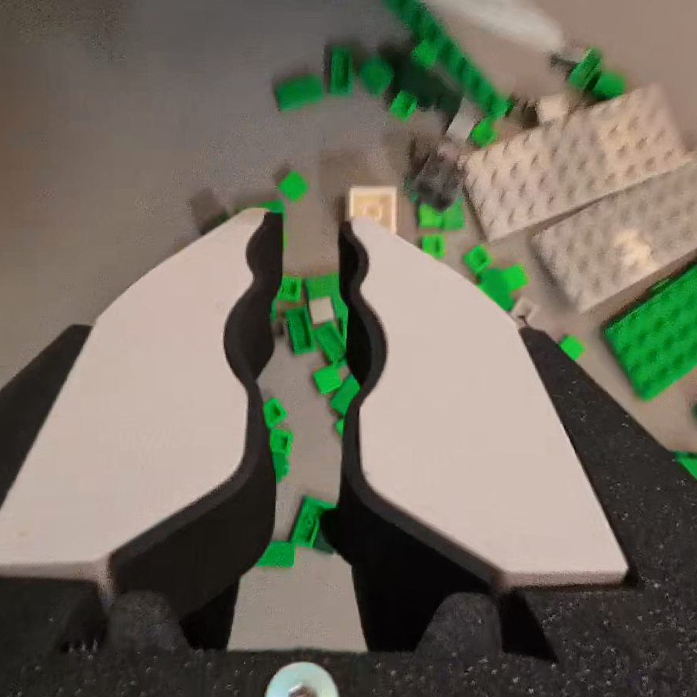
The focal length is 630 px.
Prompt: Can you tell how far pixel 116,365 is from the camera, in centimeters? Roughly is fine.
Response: 9

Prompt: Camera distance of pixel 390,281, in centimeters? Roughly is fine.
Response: 10

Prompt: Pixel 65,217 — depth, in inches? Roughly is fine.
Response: 8

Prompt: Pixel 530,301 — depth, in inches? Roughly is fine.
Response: 9

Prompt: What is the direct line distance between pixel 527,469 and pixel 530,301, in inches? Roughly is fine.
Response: 7

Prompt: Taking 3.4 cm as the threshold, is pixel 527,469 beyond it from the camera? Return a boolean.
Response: True

